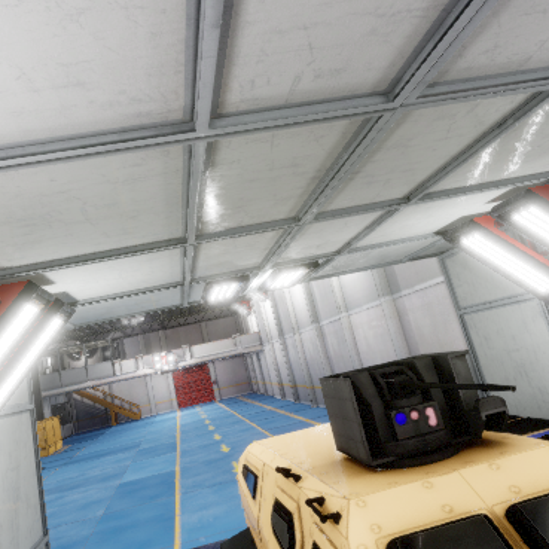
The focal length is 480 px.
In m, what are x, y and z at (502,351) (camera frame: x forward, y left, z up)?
(8.16, -3.57, -1.19)

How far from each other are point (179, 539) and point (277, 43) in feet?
33.8

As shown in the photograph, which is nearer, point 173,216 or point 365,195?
point 173,216

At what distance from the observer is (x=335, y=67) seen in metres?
2.11

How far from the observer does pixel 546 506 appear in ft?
8.21

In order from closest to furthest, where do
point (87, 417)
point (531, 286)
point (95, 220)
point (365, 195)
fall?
point (95, 220) < point (365, 195) < point (531, 286) < point (87, 417)

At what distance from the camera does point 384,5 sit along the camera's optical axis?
1.78 meters

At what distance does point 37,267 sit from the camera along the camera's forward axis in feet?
12.6

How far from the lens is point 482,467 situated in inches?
110

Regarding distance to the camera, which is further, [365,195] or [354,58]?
[365,195]

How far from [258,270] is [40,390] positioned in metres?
31.3

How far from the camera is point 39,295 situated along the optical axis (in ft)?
13.9

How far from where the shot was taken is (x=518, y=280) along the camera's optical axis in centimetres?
675

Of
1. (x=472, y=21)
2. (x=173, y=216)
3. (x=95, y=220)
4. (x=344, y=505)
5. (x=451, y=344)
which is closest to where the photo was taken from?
(x=472, y=21)

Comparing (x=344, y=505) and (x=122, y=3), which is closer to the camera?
(x=122, y=3)

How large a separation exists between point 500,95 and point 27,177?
8.59 feet

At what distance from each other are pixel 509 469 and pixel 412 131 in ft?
6.57

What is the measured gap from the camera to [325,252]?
253 inches

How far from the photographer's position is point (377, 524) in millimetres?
2510

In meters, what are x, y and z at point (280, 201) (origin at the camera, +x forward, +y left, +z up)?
(3.81, -0.03, 0.60)

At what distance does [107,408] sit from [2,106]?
49234mm

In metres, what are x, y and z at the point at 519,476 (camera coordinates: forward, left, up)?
(2.74, -1.27, -1.05)

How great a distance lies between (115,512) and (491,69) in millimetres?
13842
